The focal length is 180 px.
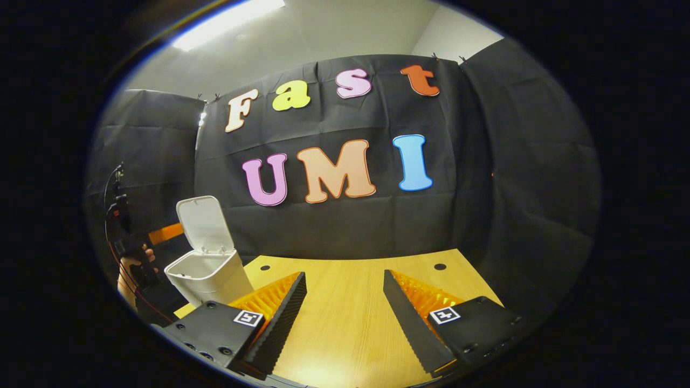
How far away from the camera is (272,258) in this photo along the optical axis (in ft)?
3.458

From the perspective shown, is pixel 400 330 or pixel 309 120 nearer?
pixel 400 330

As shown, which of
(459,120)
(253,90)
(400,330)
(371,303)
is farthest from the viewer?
(253,90)

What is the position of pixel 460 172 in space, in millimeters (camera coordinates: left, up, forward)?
(-635, 228, 767)

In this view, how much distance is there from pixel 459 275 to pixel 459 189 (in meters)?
0.498

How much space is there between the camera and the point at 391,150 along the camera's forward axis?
2.768 feet

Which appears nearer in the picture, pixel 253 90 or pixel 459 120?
pixel 459 120

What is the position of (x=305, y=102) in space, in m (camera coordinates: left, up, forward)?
(0.206, 0.739, 0.870)

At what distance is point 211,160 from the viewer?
3.348ft

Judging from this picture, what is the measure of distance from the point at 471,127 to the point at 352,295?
1134 millimetres

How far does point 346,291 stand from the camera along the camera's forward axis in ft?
2.185

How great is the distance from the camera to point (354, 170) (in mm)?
889

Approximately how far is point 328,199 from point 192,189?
3.773 feet

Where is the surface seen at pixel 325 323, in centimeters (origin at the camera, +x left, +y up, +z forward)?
(4.8, -42.2, 47.7)

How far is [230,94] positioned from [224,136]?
0.465 meters

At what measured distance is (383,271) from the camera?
78.5 centimetres

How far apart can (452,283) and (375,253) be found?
476mm

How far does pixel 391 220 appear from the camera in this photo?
0.905 meters

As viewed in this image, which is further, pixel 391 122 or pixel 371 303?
pixel 391 122

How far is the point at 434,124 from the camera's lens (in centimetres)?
76.4

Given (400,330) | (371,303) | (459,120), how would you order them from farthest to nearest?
(459,120)
(371,303)
(400,330)

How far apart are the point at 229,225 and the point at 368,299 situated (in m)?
1.039

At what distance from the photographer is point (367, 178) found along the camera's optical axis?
88.7 centimetres
